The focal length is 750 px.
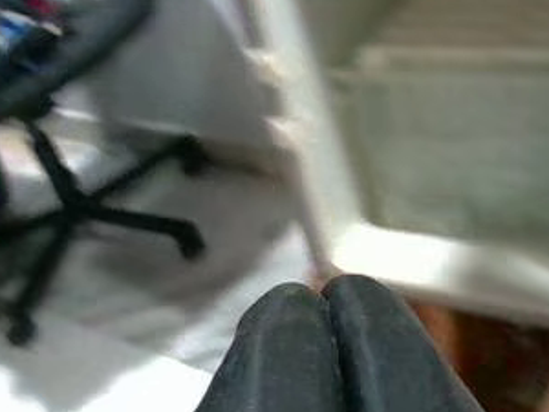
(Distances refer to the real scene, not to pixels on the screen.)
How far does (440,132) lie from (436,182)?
6.8cm

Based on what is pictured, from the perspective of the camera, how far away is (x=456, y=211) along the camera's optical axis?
88.8 centimetres

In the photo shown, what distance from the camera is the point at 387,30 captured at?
0.851 m

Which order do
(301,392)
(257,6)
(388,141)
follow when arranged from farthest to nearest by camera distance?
(388,141) > (257,6) > (301,392)

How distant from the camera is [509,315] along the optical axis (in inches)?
32.64

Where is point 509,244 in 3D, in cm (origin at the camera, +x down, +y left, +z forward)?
(4.6, -27.5, 87.3)

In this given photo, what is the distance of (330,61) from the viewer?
844mm

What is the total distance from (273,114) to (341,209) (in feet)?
0.511

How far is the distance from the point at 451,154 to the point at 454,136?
0.025m

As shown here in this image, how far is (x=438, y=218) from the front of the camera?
2.969ft

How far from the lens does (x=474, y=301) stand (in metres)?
0.845

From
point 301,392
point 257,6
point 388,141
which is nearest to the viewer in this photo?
point 301,392

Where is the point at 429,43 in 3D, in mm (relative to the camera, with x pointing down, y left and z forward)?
(-171, -163, 805)

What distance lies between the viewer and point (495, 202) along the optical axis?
85.9 cm

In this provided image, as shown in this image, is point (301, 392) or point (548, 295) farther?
point (548, 295)

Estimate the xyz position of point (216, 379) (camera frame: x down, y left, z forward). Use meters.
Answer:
(0.018, 0.006, 0.076)

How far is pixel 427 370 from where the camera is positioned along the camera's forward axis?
7.2 centimetres

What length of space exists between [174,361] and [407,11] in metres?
0.648

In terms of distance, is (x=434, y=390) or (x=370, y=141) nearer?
(x=434, y=390)

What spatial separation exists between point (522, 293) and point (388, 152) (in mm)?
222

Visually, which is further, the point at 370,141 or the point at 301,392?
the point at 370,141

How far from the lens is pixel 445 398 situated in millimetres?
69
